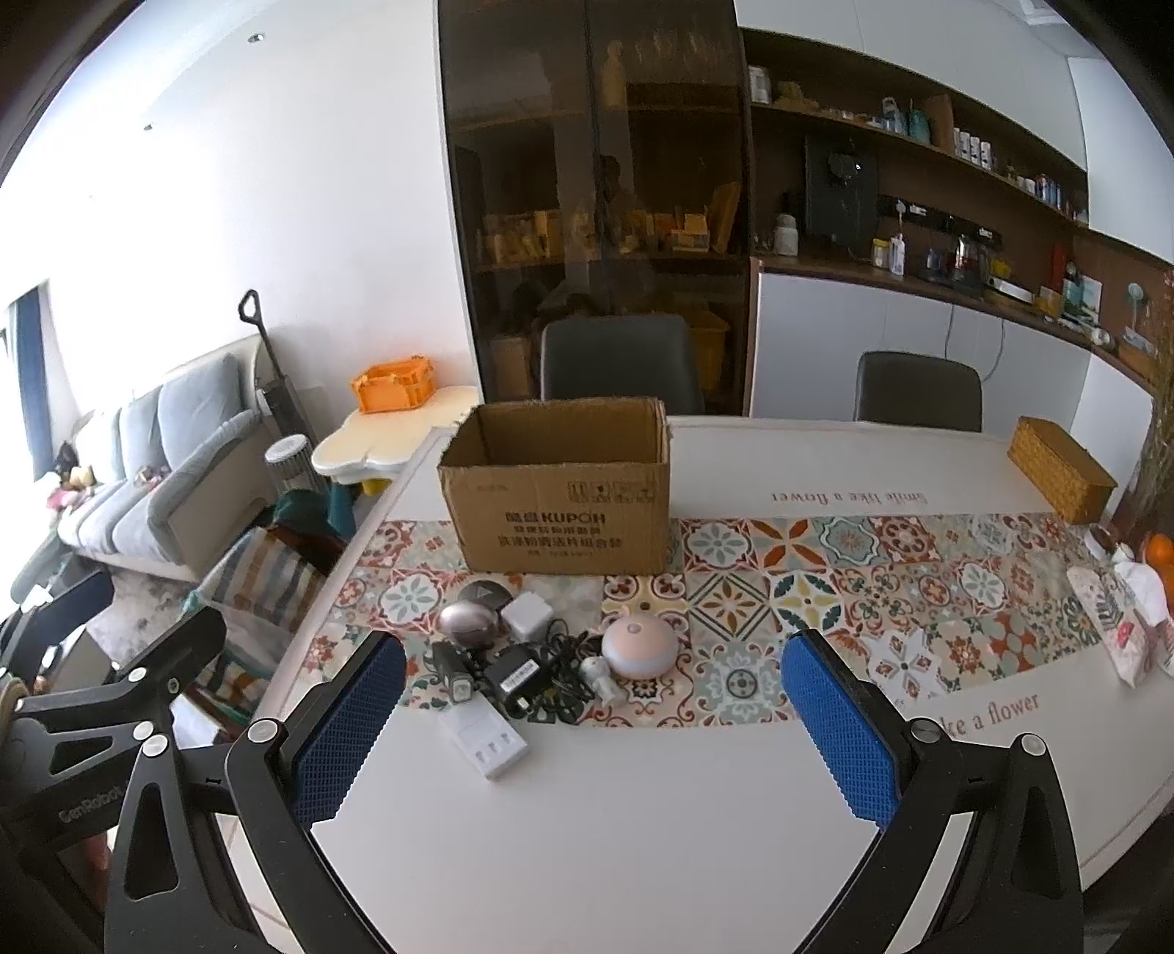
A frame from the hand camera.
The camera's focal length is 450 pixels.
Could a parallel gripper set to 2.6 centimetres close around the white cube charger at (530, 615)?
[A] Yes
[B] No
[B]
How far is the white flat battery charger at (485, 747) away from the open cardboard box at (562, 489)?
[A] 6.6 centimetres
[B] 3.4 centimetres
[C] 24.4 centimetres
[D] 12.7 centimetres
[C]
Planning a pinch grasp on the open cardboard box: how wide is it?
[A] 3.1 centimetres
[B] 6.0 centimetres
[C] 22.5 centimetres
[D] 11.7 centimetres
[C]
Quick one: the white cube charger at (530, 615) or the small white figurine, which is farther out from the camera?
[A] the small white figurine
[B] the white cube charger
[B]
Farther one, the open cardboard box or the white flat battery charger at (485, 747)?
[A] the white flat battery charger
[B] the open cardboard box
[B]
